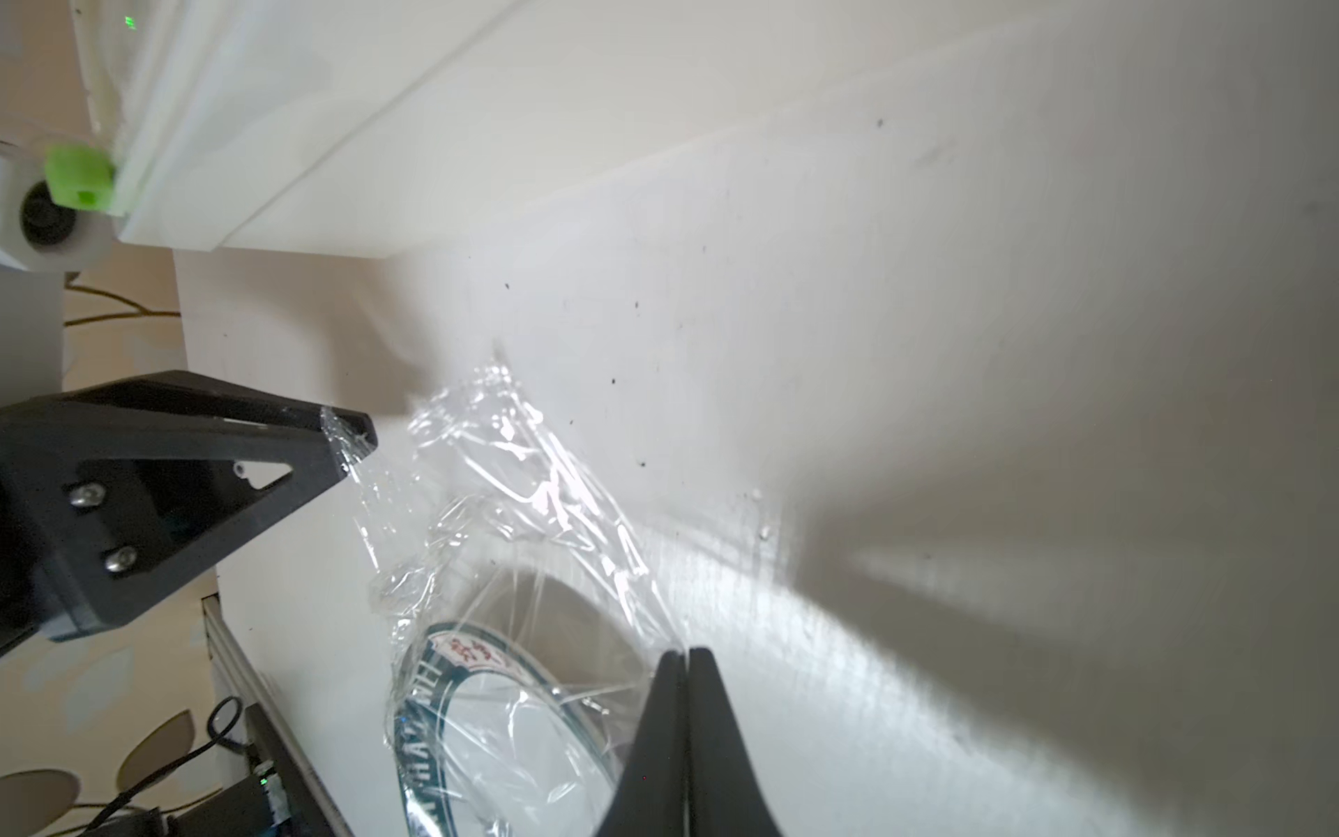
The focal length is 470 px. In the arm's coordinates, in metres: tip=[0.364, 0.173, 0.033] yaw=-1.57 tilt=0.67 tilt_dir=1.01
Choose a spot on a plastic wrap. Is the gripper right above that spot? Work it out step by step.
Plastic wrap: pixel (513, 588)
Spot straight below the gripper: (735, 620)
Error right in the picture ≈ -0.083 m
Error up in the picture ≈ -0.014 m, after correcting for the viewing angle (in raw pixels, the point is above the landing spot)
Picture right, in the arm's axes = (cos(yaw), sin(yaw)) = (cos(-1.57), sin(-1.57)) = (0.001, -1.000)
Picture up, in the arm's axes = (-sin(yaw), cos(yaw)) = (1.000, 0.001)
Move = error right · picture right + error up · picture up = -0.083 · (0.001, -1.000) + (-0.014) · (1.000, 0.001) = (-0.014, 0.083) m
Goal = tip + move = (0.364, 0.173) + (-0.014, 0.083) = (0.350, 0.256) m
Distance to move = √((-0.014)² + 0.083²) = 0.084 m
Lined up (within 0.02 m)? 0.084 ≥ 0.02, so no
